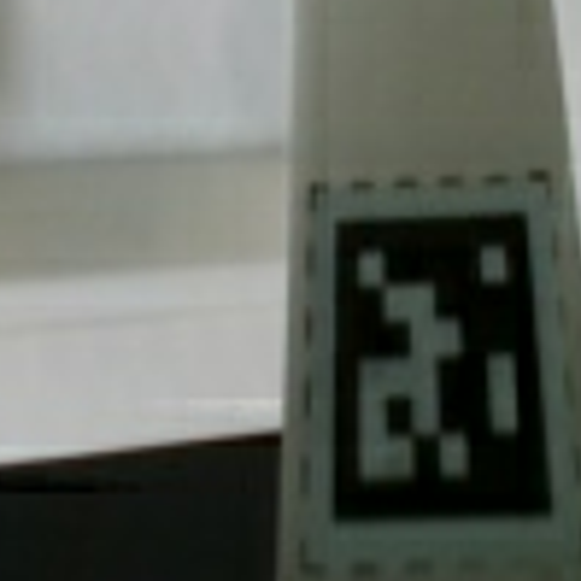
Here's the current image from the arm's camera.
The surface at x=14, y=208 further away than the surface at x=278, y=437? Write 1 for yes and 0 for no.
0
I'm wondering how far the surface at x=67, y=38 is from the surface at x=14, y=208. (Unit: centimeters)
2.2
Say the depth of the surface at x=149, y=578. (Unit: centimeters)
25.4
The surface at x=67, y=38 or the surface at x=161, y=484: which one is nearer the camera?
surface at x=67, y=38
The surface at x=8, y=132 is less than 30 centimeters from camera, true? Write 1 for yes and 0 for no.
1
